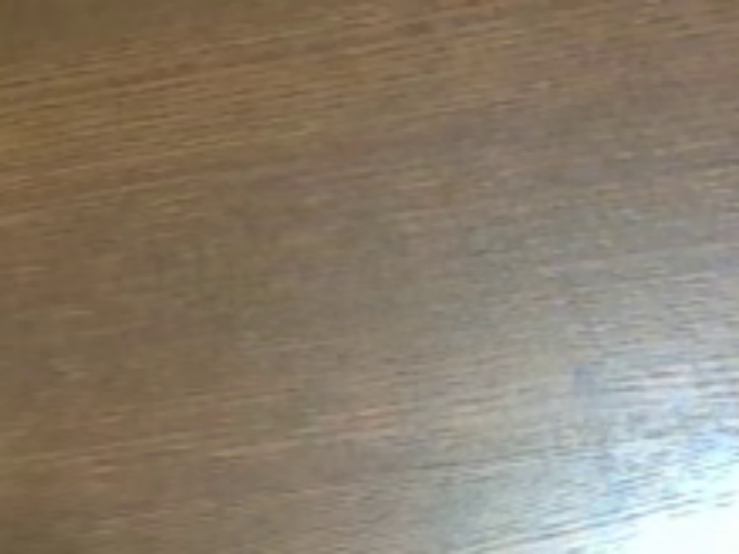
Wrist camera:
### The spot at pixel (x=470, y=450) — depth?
Around 0.327 metres

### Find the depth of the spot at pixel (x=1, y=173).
Around 0.291 metres

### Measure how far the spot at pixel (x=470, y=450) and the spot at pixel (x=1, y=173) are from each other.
Around 0.155 metres

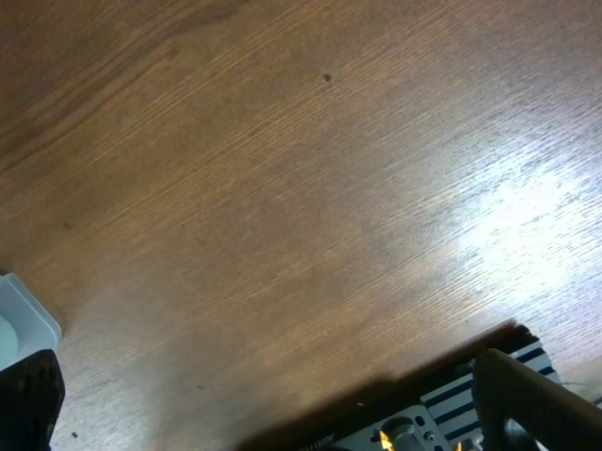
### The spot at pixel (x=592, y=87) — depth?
Around 0.295 metres

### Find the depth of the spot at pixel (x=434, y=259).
Around 0.326 metres

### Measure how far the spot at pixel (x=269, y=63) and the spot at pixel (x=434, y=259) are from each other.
Around 0.192 metres

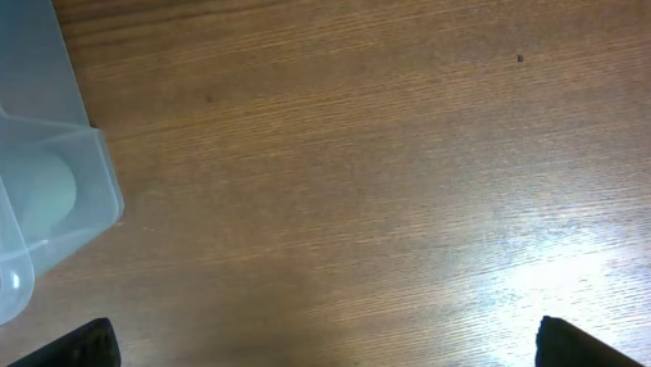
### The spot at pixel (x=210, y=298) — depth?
Around 0.328 metres

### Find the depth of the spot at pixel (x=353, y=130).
Around 0.305 metres

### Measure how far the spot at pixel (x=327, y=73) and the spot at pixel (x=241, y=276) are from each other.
Around 0.168 metres

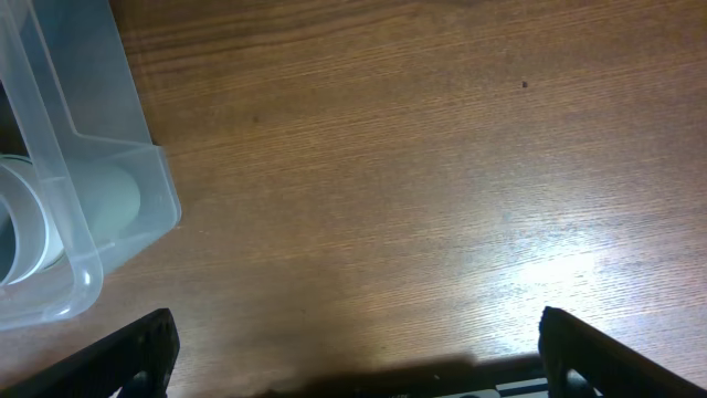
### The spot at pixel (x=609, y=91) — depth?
Around 0.288 metres

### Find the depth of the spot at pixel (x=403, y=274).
Around 0.321 metres

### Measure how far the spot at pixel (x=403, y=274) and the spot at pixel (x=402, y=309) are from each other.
Around 0.033 metres

